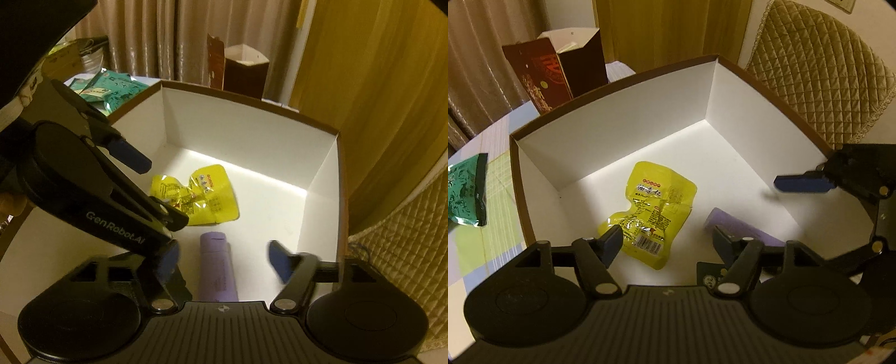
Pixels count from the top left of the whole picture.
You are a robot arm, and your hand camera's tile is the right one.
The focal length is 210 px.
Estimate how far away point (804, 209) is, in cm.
21.0
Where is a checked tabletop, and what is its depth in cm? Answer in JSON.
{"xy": [496, 224], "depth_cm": 21.8}
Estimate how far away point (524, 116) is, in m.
0.322
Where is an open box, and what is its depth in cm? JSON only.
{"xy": [621, 134], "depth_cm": 23.6}
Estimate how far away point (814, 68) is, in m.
0.393
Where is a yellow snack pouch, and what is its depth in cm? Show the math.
Pixel: (650, 213)
Edges: (627, 254), (675, 171)
Span in the image = sqrt((675 - 627)**2 + (254 - 171)**2) = 96 px
Actual span ~ 10.6 cm
Depth = focal length * actual span / span in the image = 210 * 10.6 / 96 = 23.2 cm
